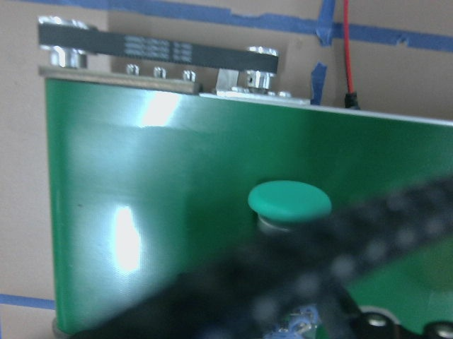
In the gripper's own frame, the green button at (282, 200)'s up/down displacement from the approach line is 1.6 inches up.
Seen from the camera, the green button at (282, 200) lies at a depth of 6.5 inches.
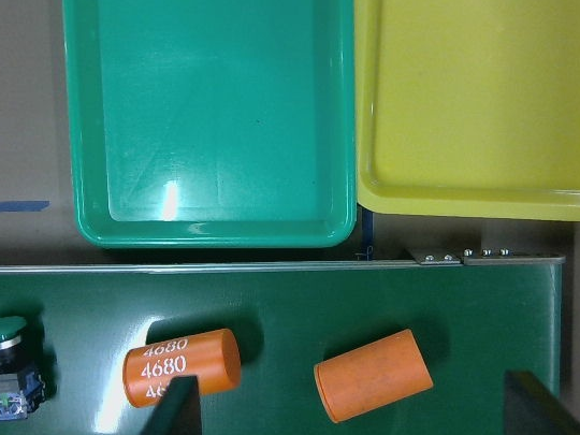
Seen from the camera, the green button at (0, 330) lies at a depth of 15.7 inches.
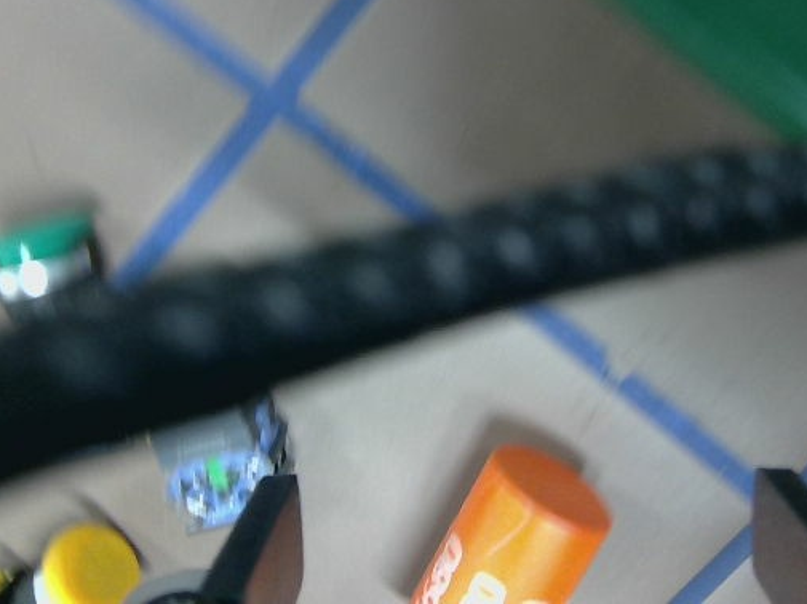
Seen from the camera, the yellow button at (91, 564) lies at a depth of 10.3 inches.
